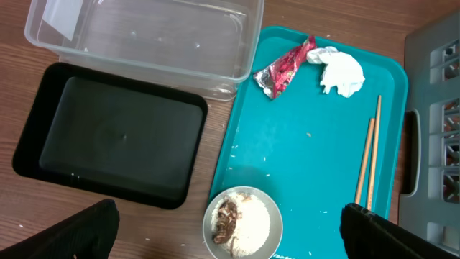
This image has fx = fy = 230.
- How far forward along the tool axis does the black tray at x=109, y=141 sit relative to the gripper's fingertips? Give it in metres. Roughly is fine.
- In the pointing direction, the distance still to close between the jaws and the black tray at x=109, y=141 is 0.27 metres.
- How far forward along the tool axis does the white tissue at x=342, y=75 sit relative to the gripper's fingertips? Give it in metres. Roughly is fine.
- In the pointing direction, the distance still to close between the jaws and the white tissue at x=342, y=75 is 0.33 metres.
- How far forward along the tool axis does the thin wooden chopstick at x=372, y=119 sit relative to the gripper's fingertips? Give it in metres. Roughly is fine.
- In the pointing direction, the distance still to close between the jaws and the thin wooden chopstick at x=372, y=119 is 0.32 metres.
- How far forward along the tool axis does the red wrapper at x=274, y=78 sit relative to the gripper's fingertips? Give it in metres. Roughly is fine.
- In the pointing direction, the distance still to close between the jaws and the red wrapper at x=274, y=78 is 0.33 metres.
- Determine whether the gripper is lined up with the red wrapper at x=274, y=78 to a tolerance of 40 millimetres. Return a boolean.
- false
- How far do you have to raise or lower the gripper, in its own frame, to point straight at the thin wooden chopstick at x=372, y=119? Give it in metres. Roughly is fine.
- The up/down move of the end effector in its own frame that lines it up with the thin wooden chopstick at x=372, y=119 is 0.10 metres down.
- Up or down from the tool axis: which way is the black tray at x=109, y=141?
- In the end effector's frame, pointing straight at the black tray at x=109, y=141 requires the gripper to move down.
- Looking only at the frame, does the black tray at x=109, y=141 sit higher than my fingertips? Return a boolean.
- True.
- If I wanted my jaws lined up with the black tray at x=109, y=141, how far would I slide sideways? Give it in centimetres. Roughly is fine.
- For the fingers to line up with the black tray at x=109, y=141, the hand should shift 21 centimetres to the left.
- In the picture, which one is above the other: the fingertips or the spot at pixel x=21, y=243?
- In the picture, the fingertips are above the spot at pixel x=21, y=243.
